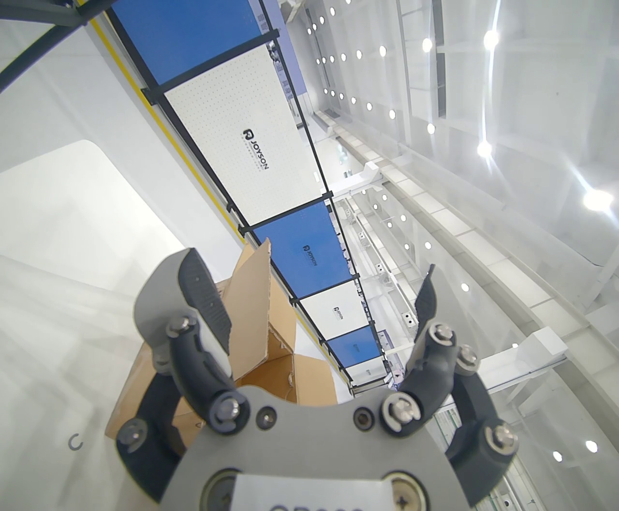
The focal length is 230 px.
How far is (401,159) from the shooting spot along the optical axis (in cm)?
670.1

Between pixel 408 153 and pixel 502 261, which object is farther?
pixel 408 153

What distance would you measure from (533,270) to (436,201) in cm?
275.5

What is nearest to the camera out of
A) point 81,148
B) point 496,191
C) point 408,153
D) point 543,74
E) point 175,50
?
point 81,148

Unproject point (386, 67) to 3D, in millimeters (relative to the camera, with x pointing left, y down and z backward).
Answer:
(-1677, -4445, -5242)

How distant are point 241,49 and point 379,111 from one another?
5.869 meters

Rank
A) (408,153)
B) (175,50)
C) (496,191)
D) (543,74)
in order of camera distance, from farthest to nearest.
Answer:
(408,153), (496,191), (543,74), (175,50)

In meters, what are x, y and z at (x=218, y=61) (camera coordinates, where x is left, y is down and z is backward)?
(0.792, -1.601, -1.811)

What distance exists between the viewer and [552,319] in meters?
4.138

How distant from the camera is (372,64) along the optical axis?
18.776 feet

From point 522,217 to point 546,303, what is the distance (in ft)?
6.037

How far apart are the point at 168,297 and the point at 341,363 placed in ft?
19.326

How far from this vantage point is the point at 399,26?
4.337m

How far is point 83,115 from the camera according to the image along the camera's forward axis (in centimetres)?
119.2

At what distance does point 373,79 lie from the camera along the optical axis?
6043 mm

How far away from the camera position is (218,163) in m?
2.354

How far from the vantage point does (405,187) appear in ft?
22.014

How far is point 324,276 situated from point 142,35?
329.4 cm

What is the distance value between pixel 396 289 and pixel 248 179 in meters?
5.934

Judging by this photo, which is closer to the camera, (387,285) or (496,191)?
(496,191)

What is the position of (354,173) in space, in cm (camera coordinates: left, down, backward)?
(-134.3, -276.9, -779.1)

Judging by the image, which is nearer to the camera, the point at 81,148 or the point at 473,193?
the point at 81,148

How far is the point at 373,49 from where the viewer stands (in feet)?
17.676
